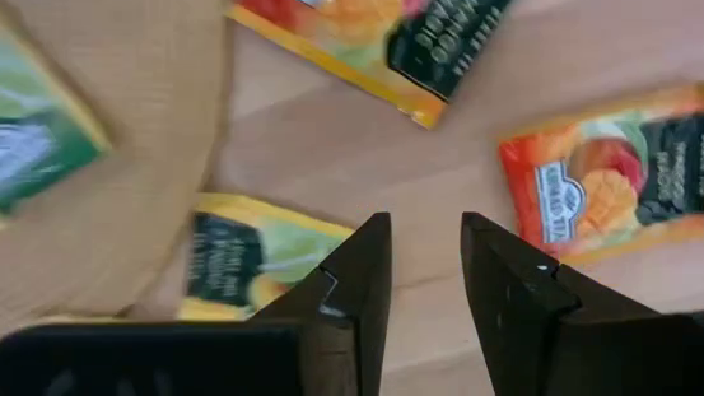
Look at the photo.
To tow the red-pink sachet located at (610, 186) over to the green-and-yellow sachet located at (246, 261), which way should the robot drag it, left or right?
[A] left [B] right

A

If one person said the green-and-yellow sachet located at (246, 261) is left of the red-pink sachet located at (610, 186) and another said the red-pink sachet located at (610, 186) is left of the green-and-yellow sachet located at (246, 261), which claim would be wrong, the second claim or the first claim?
[A] the first claim [B] the second claim

B

